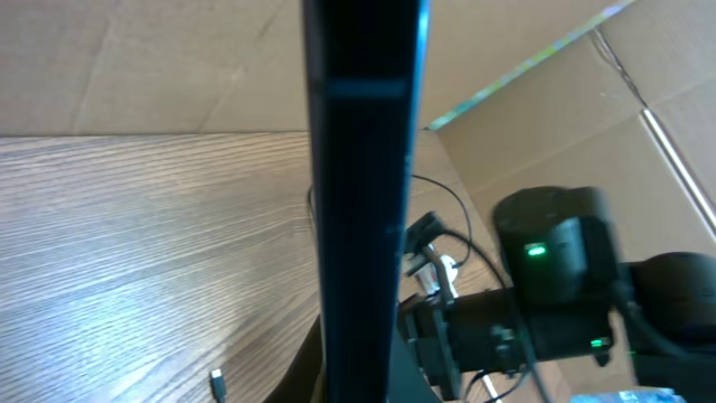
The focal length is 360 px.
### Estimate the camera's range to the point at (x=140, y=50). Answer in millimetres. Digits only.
333

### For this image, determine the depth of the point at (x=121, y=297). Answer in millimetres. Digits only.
356

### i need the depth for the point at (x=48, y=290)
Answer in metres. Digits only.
0.320

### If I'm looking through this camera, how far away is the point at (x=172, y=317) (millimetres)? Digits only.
379

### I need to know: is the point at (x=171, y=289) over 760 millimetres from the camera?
No.

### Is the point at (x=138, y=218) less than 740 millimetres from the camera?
Yes.

